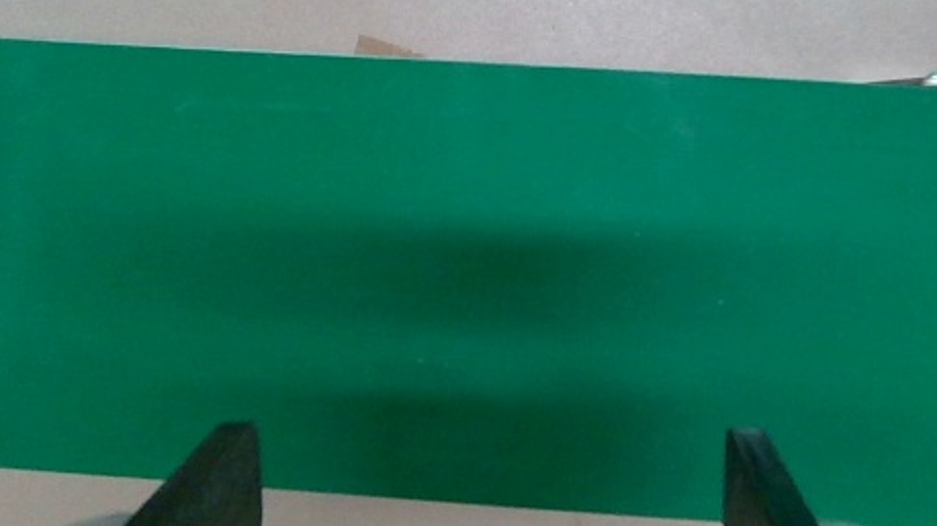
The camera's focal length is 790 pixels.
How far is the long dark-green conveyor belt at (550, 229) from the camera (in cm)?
26.5
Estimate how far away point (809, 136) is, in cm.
25.4
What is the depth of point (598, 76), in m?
0.255
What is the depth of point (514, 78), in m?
0.256
